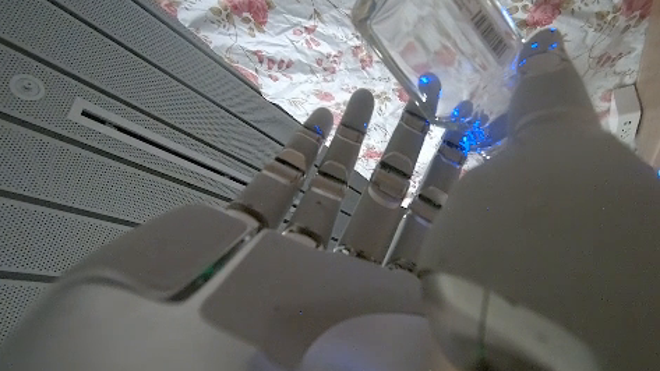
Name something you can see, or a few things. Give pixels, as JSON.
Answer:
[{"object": "clear salt shaker", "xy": [438, 9]}]

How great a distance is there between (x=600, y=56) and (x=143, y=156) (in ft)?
4.977

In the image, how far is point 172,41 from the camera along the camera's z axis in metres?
1.495

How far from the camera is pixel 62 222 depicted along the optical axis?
45.86 inches

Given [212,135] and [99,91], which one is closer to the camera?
[99,91]

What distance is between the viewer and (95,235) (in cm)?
121.9

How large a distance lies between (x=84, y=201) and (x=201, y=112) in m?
0.561

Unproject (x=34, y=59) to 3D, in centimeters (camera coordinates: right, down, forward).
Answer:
(-94.9, -38.4, 116.4)

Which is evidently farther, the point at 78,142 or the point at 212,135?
the point at 212,135

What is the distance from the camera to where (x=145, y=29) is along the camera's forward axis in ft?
4.661

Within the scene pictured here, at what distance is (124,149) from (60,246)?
0.357 m

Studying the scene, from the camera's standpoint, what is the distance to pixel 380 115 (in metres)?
0.834

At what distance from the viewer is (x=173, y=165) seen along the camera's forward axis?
143.1 centimetres

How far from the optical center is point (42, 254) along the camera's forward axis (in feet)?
3.688

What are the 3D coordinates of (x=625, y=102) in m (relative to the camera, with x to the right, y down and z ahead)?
(0.720, -0.187, 0.651)

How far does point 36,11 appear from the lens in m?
1.184

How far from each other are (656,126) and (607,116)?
0.666 ft

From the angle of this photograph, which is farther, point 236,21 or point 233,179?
point 233,179
